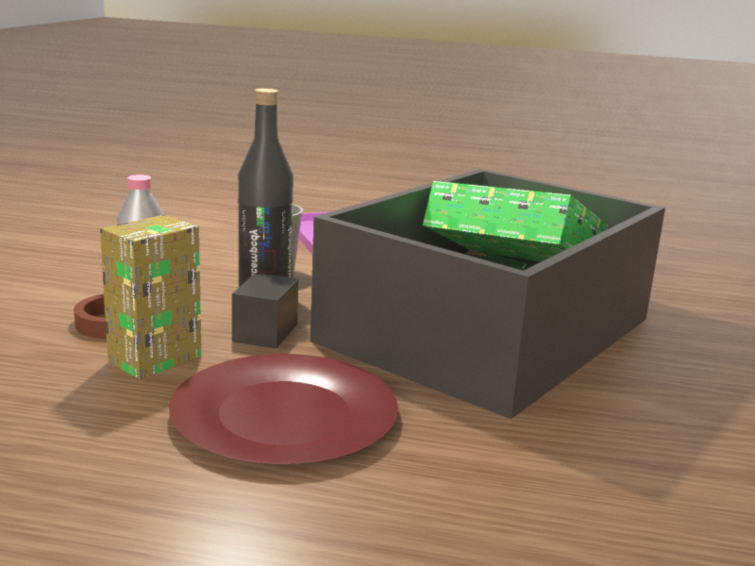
Does pixel column 540, row 144 appear deeper in the image than the box at column 264, row 309? Reply YES or NO.
YES
depth from camera for the bottle at column 265, row 198
Approximately 118.2 cm
In this picture, how far from the camera is pixel column 340, row 349?
Approximately 111.6 cm
Depth reading at pixel column 213, row 322?
Approximately 118.9 cm
Between pixel column 460, row 150 and pixel column 280, row 232, which is nearer the lens?
Pixel column 280, row 232
From the camera's point of view, which is nearer: pixel column 319, row 125 or pixel column 598, row 270?
Pixel column 598, row 270
What's the length of the vector from pixel column 340, row 349 to the box at column 264, row 309?
Approximately 10.8 cm
Please compute the straight-line distance between the bottle at column 265, row 198 and pixel column 280, row 232.
Approximately 5.4 cm
